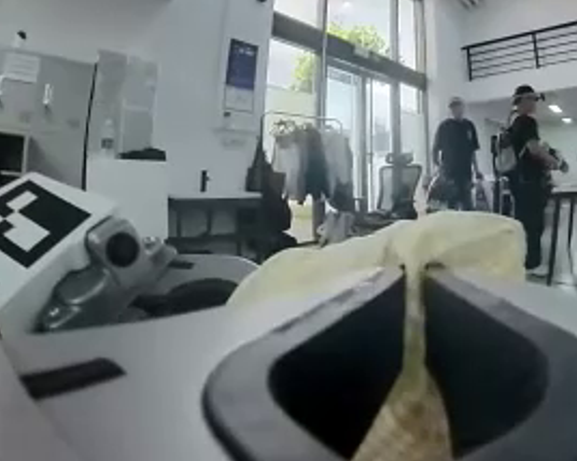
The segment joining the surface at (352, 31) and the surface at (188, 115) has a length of 9.4 feet.
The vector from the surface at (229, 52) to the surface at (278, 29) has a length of 3.1 feet.
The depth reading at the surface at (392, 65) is 15.1 feet.
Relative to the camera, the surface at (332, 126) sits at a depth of 13.6 feet.
